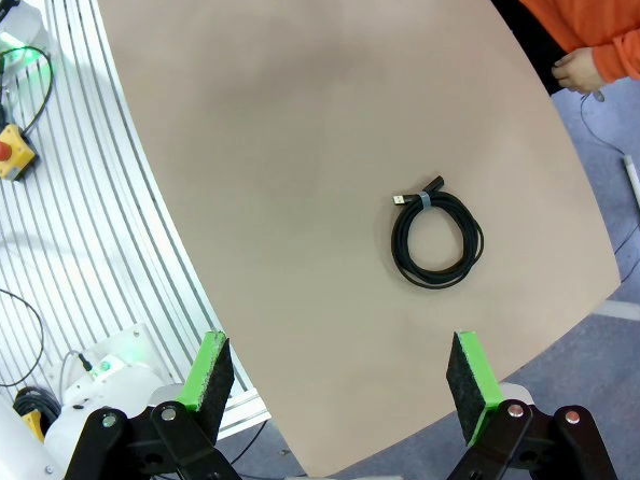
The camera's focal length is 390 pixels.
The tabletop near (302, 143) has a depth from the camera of 49.2 cm.
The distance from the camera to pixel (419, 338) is 49.2 cm.
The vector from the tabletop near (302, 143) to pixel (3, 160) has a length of 53.9 cm.
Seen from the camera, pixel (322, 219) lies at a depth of 48.9 cm.
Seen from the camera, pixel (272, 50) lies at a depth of 49.5 cm.
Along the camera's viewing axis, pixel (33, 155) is 57.5 cm out.
